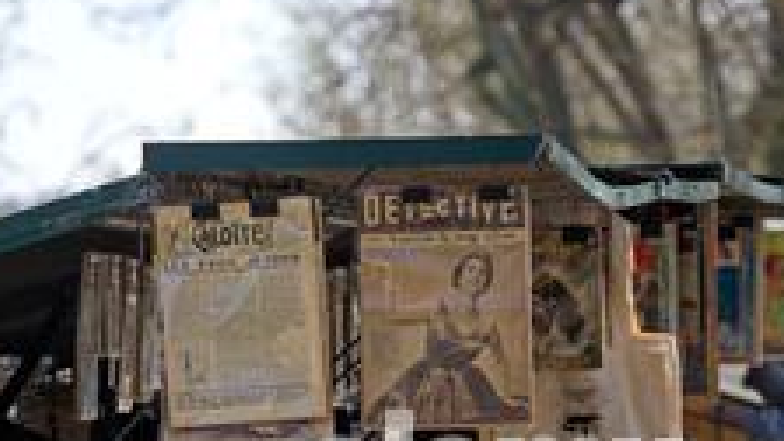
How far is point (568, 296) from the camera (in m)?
9.75
